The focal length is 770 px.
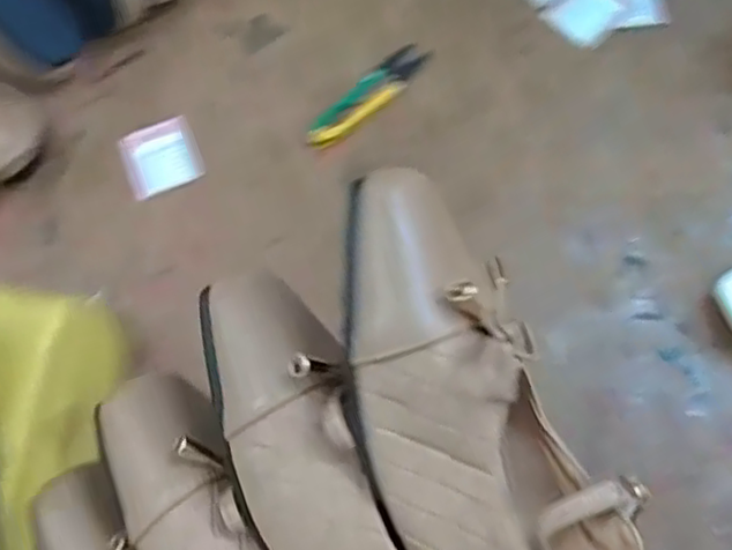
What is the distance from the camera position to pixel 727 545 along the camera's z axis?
1.334 feet

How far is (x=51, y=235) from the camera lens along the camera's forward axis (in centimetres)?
49.4

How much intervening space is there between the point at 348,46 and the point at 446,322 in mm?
355

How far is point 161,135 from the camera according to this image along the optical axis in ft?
1.691

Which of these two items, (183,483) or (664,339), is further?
(664,339)

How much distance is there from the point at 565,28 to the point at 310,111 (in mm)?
185

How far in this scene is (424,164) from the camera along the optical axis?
0.494 m

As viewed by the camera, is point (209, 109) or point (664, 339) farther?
point (209, 109)

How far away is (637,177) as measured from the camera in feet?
1.627

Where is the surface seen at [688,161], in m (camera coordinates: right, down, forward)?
(0.209, -0.074, 0.497)

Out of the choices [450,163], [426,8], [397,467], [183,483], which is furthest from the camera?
[426,8]

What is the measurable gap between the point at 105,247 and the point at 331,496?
30.8 centimetres

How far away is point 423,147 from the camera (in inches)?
19.56

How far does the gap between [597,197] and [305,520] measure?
0.327m

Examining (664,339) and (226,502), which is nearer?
(226,502)

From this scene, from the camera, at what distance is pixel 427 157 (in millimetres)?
494

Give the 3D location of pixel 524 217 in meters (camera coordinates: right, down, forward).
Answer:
(0.099, -0.036, 0.480)

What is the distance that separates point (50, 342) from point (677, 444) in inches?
13.33

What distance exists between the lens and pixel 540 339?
449 millimetres

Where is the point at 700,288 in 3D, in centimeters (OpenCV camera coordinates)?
(20.0, 0.8, 46.0)

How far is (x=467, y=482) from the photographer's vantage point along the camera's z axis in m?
0.225

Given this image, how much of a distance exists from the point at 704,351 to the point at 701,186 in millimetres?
113

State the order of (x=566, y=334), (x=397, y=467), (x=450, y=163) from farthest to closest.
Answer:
(x=450, y=163) > (x=566, y=334) > (x=397, y=467)
